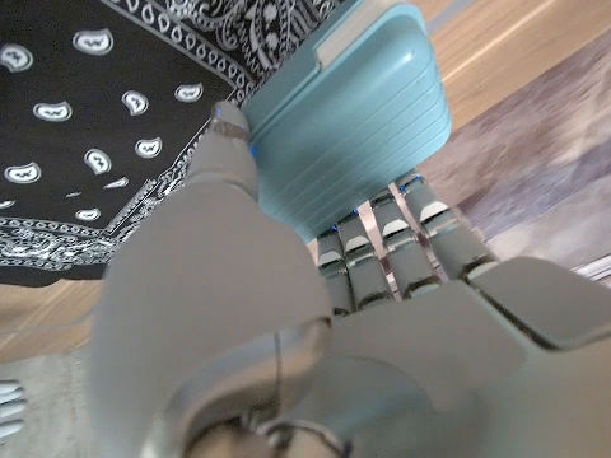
Prompt: Which of the spot at <546, 190> and the spot at <36, 349> is the camera farther from?
Response: the spot at <36, 349>

Prompt: Depth reading at the spot at <583, 183> (centimeters)?
Response: approx. 37.4 centimetres

Prompt: Is the spot at <13, 227> or the spot at <83, 80> the nearer one?
Response: the spot at <83, 80>

Prompt: Find which of the spot at <178, 145> and the spot at <484, 200> lies farther from the camera.
Response: the spot at <484, 200>

